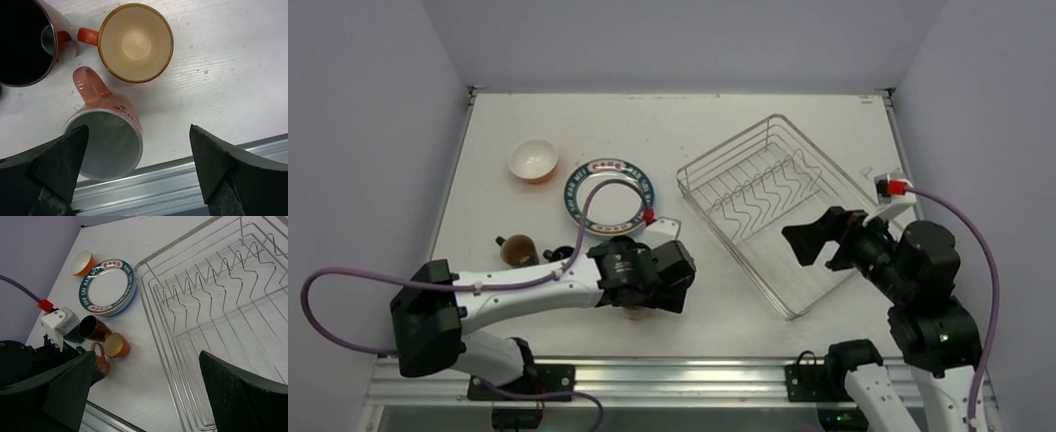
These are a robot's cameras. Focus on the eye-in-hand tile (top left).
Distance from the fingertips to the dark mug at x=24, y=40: 14 centimeters.
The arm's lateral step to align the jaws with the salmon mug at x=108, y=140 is 3 centimeters left.
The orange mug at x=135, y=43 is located 11 centimeters from the end effector's fingertips.
